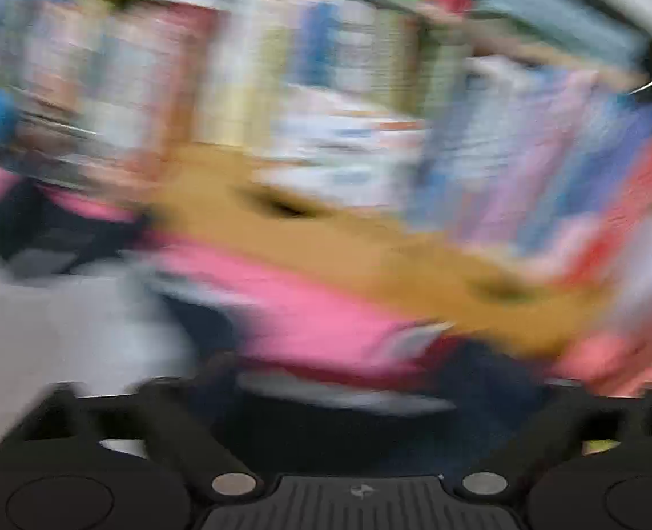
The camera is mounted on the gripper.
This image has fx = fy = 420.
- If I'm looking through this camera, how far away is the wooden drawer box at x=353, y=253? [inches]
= 15.1
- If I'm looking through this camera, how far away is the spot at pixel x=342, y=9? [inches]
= 14.7
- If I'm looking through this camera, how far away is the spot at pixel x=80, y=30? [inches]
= 14.2
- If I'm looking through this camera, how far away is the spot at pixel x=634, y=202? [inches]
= 14.5
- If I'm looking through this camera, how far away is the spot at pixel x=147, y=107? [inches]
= 15.0
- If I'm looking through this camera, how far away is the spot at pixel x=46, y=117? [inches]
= 15.3
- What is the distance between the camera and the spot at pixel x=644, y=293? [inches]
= 12.8
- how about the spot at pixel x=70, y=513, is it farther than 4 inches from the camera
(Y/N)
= N.
